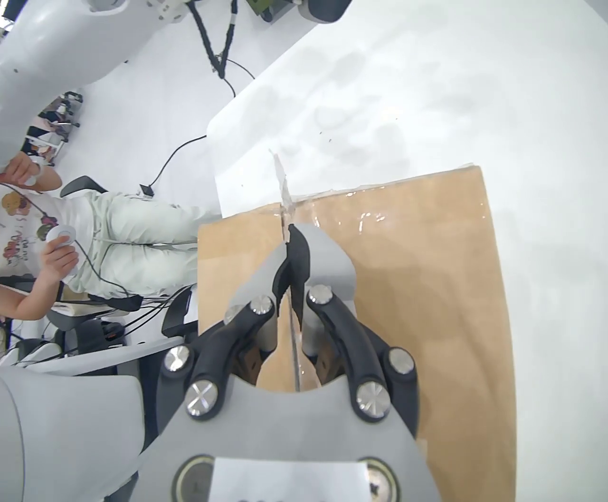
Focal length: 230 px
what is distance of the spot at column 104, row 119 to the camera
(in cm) 226.8
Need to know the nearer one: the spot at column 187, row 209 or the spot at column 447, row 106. spot at column 447, row 106
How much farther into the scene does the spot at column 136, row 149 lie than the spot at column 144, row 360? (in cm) 129.9
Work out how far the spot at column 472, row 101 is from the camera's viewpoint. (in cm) 25.7
